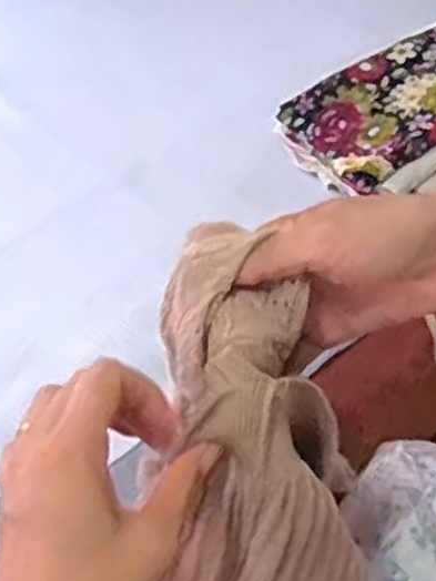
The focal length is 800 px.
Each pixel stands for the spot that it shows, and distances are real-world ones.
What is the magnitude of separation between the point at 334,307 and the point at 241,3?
1017 millimetres

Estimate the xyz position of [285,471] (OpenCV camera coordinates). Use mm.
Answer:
(32, 85, 380)

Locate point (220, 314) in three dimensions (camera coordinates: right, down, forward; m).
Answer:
(0.001, 0.010, 0.363)

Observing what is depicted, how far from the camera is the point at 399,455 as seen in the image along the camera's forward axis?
0.685m

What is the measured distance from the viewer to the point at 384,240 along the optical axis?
0.347m

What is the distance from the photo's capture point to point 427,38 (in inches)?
35.66

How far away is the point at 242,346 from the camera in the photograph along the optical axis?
13.99 inches

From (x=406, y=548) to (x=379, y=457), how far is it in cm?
9.1

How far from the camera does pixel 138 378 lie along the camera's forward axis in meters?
0.355

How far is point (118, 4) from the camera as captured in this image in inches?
52.93

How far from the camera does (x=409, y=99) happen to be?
83.7 centimetres

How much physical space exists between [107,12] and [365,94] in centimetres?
64.7

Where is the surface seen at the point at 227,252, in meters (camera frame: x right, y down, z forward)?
(0.005, -0.018, 0.365)

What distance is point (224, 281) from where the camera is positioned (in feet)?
1.161

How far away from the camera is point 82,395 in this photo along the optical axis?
0.338 metres
